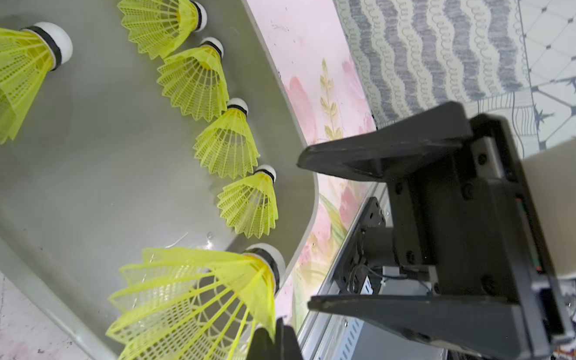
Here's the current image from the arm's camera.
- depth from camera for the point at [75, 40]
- approx. 21.6 centimetres
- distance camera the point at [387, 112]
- approx. 71.3 centimetres
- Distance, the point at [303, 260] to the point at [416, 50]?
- approx. 47.3 centimetres
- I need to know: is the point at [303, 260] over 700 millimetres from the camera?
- no
